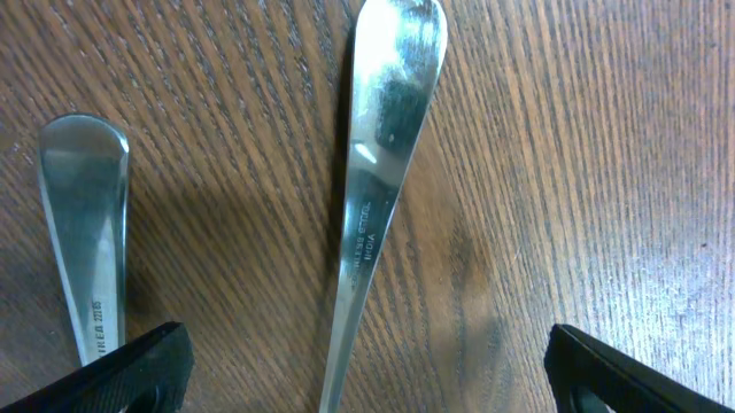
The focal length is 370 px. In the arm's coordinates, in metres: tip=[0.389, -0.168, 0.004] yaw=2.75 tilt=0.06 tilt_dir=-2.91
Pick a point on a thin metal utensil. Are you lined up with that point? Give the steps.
Thin metal utensil: at (83, 143)
Going straight down, the gripper lands at: (362, 316)
Gap right in the image ≈ -0.062 m
Gap up in the image ≈ 0.050 m
Image right, in the arm's axes = (cos(yaw), sin(yaw)) = (cos(2.75), sin(2.75)) = (-0.924, 0.382)
Image up, in the arm's axes = (-sin(yaw), cos(yaw)) = (-0.382, -0.924)
Move = gap right × image right + gap up × image up = -0.062 × (-0.924, 0.382) + 0.050 × (-0.382, -0.924) = (0.038, -0.070) m
Target = tip + move = (0.389, -0.168) + (0.038, -0.070) = (0.427, -0.238) m
Distance to move = √(0.038² + (-0.070)²) = 0.080 m
Lined up (within 0.02 m)? 0.080 ≥ 0.02, so no
